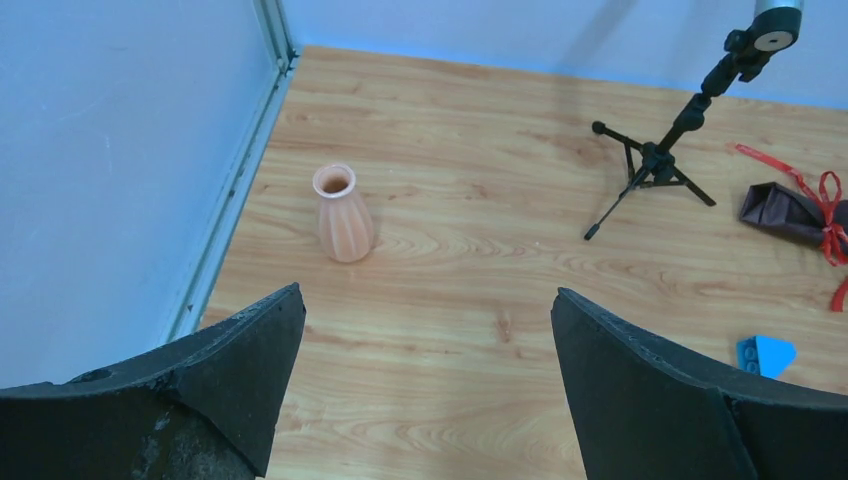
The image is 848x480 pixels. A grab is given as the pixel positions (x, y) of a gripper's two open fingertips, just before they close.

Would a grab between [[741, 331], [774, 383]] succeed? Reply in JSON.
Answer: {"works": true}

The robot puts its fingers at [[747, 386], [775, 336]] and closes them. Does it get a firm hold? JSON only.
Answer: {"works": true}

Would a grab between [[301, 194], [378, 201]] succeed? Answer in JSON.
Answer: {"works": true}

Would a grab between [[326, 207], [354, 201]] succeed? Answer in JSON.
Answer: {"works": false, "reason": "too_narrow"}

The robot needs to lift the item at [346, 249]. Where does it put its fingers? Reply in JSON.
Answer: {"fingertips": [[308, 211], [372, 198]]}

